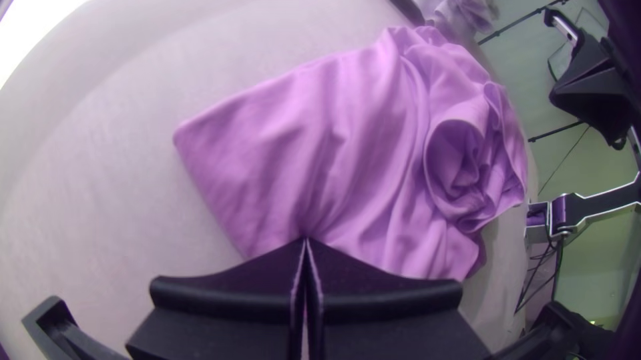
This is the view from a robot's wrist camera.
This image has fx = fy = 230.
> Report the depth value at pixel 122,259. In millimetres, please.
86 mm
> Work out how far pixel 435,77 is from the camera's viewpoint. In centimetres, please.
12 cm
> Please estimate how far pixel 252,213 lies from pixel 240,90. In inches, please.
3 in
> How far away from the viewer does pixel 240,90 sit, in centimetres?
12 cm
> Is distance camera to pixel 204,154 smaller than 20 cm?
Yes
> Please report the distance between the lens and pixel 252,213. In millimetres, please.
101 mm
